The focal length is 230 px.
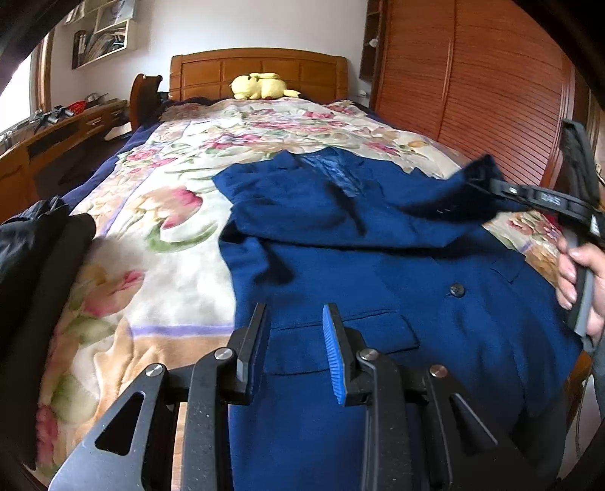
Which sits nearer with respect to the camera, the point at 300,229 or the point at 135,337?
the point at 135,337

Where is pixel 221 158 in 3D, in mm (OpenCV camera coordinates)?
(-193, -240, 541)

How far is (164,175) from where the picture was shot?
1.528 ft

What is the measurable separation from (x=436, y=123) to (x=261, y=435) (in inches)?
57.10

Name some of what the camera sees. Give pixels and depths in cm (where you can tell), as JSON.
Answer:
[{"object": "yellow plush toy", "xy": [261, 87], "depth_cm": 129.2}, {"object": "floral bedspread", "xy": [159, 234], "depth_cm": 29.6}, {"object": "navy blue suit jacket", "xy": [377, 264], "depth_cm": 25.5}, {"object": "wooden wardrobe", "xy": [472, 87]}, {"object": "wooden headboard", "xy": [257, 68], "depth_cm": 138.7}]

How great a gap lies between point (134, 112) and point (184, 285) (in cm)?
118.7

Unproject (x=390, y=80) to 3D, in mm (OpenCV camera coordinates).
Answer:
(670, -1235, 1233)

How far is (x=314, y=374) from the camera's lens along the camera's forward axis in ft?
0.485

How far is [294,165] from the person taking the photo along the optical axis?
1.589ft

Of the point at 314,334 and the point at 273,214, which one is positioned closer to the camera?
the point at 314,334

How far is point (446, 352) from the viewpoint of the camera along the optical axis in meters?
0.157

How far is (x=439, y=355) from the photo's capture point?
155 mm

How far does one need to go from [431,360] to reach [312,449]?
0.117 meters

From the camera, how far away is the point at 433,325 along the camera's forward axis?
0.185 meters

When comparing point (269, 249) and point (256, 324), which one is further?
point (269, 249)

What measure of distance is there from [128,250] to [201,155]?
0.410 m

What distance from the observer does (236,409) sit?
118 mm

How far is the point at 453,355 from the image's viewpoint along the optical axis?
153 millimetres
